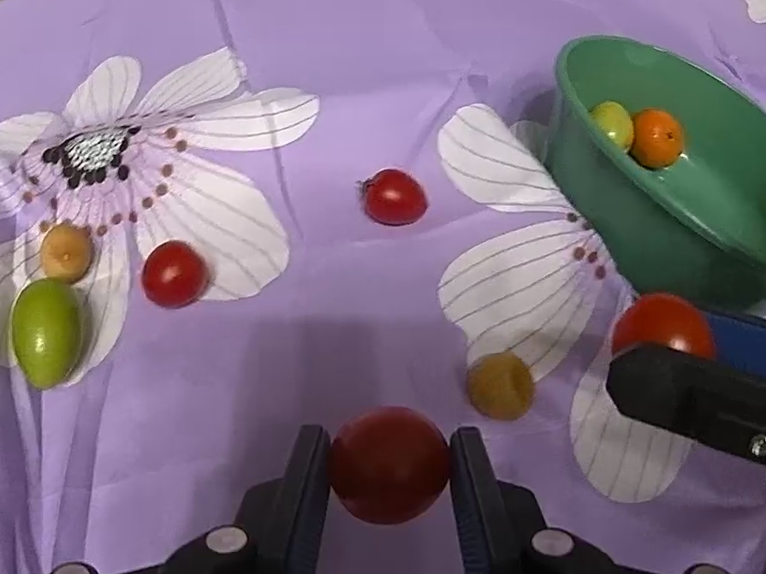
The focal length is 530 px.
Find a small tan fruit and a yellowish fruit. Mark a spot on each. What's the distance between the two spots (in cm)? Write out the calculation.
Small tan fruit: pixel (66, 252), depth ≈ 20.0 cm
Yellowish fruit: pixel (500, 385), depth ≈ 20.3 cm
Gap across the image ≈ 19.6 cm
Depth gap = 20.3 - 20.0 = 0.3 cm
Total distance = √(gap across the image² + depth gap²) = √(19.6² + 0.3²) = 19.6 cm
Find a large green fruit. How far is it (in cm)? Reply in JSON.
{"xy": [46, 331], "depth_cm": 17.1}
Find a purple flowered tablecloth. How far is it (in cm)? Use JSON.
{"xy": [310, 8], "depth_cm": 37.6}
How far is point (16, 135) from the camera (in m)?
0.250
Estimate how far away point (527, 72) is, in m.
0.370
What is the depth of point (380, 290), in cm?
24.2
